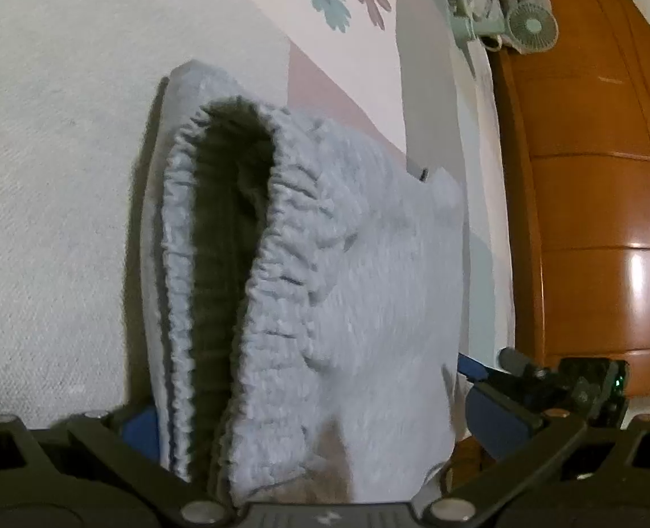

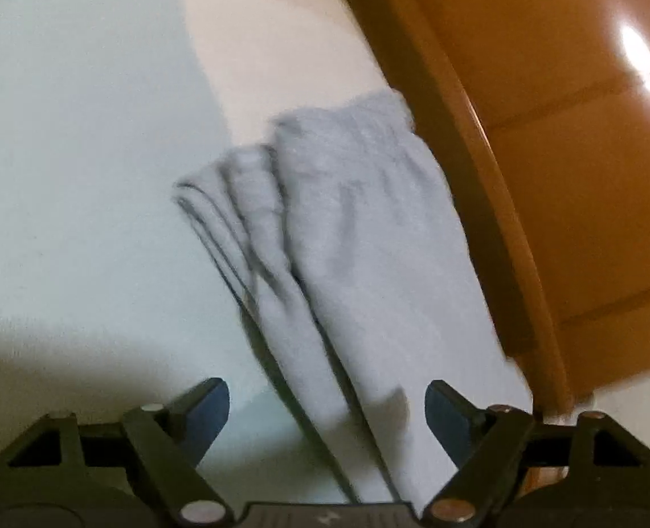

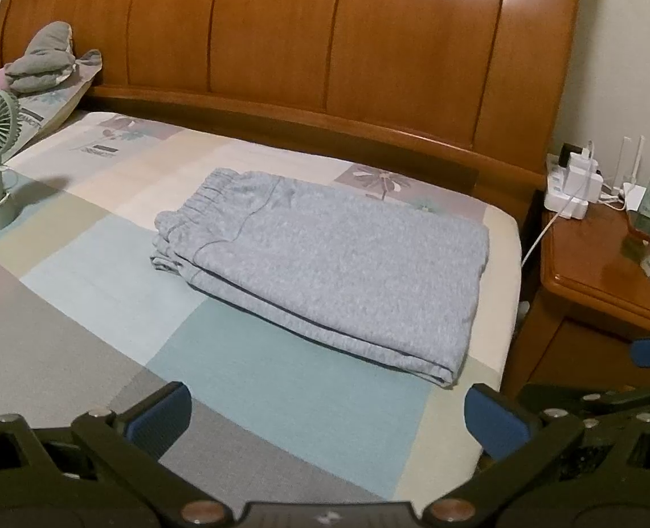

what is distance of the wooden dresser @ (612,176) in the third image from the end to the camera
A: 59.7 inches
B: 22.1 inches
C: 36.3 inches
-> C
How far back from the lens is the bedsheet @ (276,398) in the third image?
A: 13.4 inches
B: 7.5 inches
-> A
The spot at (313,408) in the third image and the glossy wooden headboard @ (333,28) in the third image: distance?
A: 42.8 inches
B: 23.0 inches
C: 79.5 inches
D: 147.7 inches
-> B
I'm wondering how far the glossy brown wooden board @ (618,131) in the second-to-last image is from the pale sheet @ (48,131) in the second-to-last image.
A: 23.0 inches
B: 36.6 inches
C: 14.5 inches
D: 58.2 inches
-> A
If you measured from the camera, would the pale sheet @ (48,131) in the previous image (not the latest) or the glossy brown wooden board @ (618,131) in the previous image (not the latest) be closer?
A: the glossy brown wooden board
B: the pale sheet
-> B
